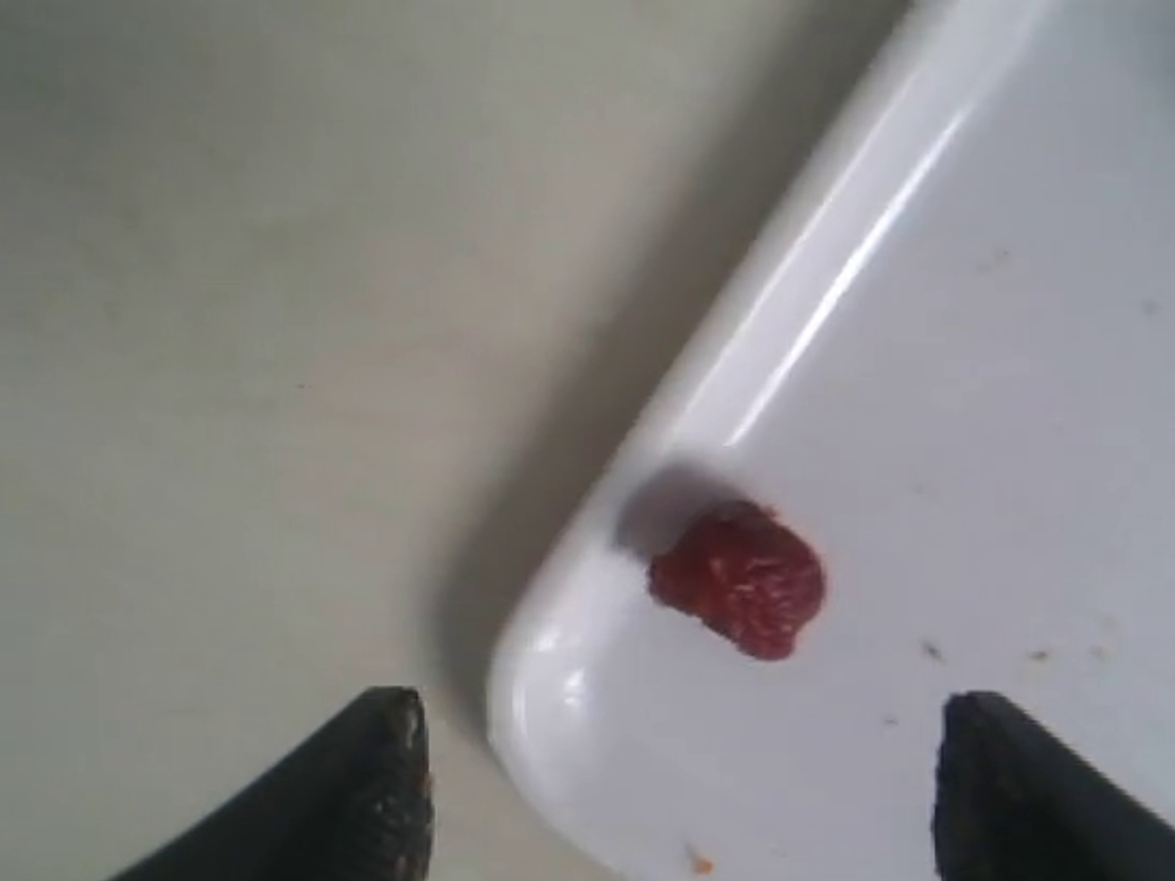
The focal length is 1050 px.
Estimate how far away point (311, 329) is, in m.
0.197
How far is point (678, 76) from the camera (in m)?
0.181
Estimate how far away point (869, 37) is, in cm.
17.4
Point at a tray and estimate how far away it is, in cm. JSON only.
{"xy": [1071, 429], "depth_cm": 18.4}
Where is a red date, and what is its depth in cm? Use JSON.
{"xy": [736, 575], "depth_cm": 17.3}
